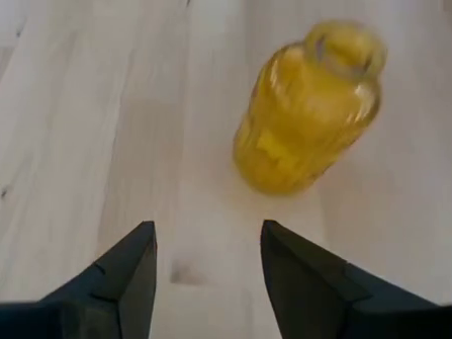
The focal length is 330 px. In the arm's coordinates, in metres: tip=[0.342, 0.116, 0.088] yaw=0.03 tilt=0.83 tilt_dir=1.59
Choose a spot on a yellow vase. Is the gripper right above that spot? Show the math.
Yellow vase: at (311, 112)
Spot straight below the gripper: (194, 286)
Offset right in the image: about 0.053 m
Offset up in the image: about 0.068 m
Image right, in the arm's axes = (cos(yaw), sin(yaw)) = (cos(0.03), sin(0.03)) = (1.000, 0.030)
Image up, in the arm's axes = (-sin(yaw), cos(yaw)) = (-0.030, 1.000)
Move = offset right * image right + offset up * image up = 0.053 * (1.000, 0.030) + 0.068 * (-0.030, 1.000) = (0.051, 0.070) m
Target = tip + move = (0.342, 0.116) + (0.051, 0.070) = (0.393, 0.186) m
Distance to move = sqrt(0.051^2 + 0.070^2) = 0.087 m
Lined up (within 0.02 m)? 0.087 >= 0.02, so no
